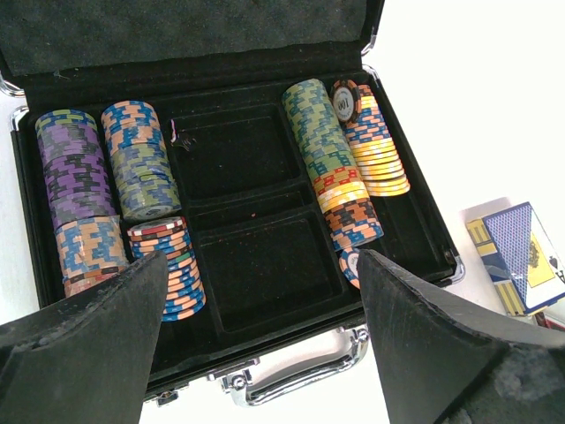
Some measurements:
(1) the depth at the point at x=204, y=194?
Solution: About 297 millimeters.
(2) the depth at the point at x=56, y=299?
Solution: About 229 millimeters.
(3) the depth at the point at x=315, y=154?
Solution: About 301 millimeters.
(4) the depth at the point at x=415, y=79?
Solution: About 413 millimeters.
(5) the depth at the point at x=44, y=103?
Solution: About 255 millimeters.
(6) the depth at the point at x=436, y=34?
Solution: About 446 millimeters.
